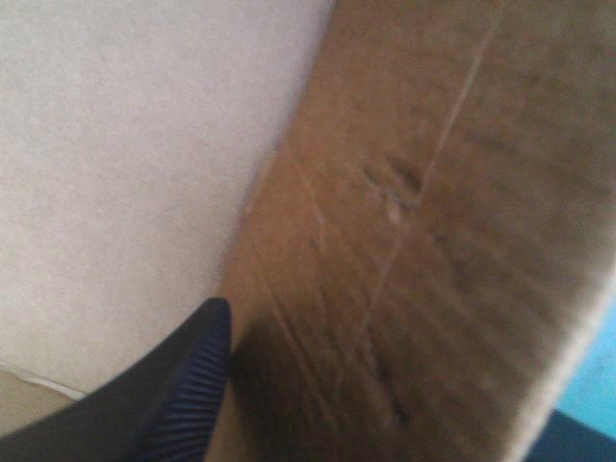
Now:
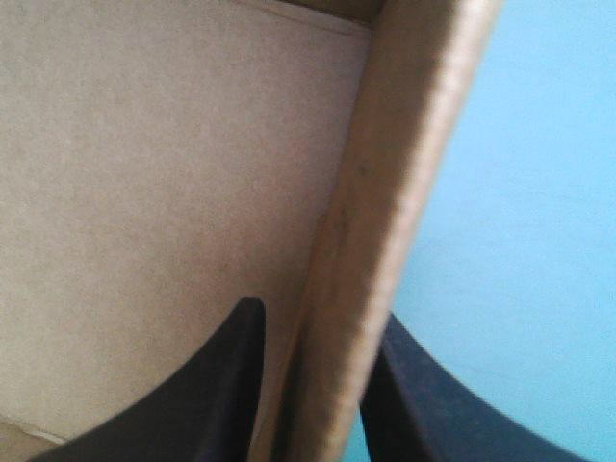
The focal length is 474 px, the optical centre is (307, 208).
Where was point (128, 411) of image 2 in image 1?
on the gripper
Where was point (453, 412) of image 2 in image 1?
on the gripper
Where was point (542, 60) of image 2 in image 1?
out of view
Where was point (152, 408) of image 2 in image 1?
on the gripper
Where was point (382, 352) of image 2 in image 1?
on the gripper
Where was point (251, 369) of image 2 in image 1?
on the gripper
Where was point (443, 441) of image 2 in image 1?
on the gripper
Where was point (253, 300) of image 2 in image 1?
on the gripper
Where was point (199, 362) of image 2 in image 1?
on the gripper
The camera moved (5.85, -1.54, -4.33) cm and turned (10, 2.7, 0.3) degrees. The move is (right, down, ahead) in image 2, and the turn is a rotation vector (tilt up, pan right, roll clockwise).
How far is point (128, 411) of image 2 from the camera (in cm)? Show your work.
In image 1: it moves with the camera, so can't triangulate
Estimated depth ~ 7.1 cm
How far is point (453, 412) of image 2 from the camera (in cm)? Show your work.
In image 1: it moves with the camera, so can't triangulate
Estimated depth ~ 7.3 cm
